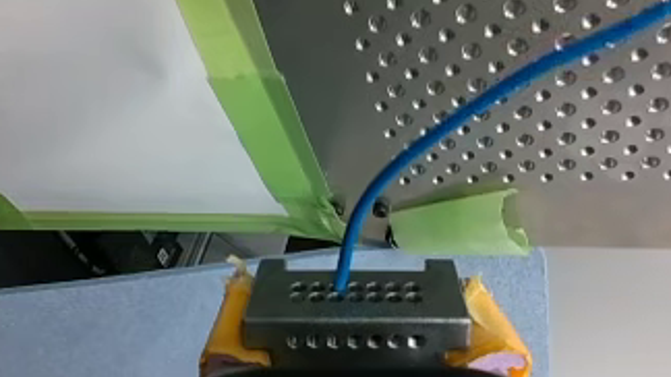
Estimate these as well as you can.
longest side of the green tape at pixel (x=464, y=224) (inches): 3.0
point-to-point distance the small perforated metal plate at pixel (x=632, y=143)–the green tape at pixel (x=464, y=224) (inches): 4.0
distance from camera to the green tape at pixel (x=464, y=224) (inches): 14.6
